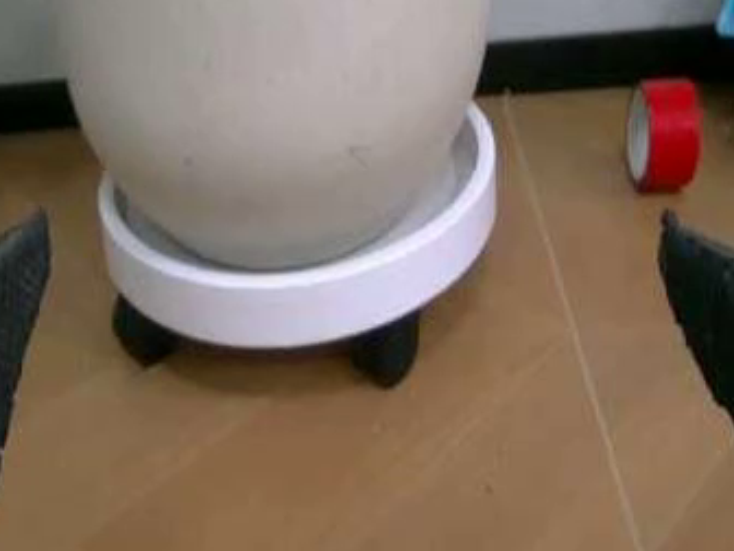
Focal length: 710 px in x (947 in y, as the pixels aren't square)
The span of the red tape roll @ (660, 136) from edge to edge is 0.080 m.
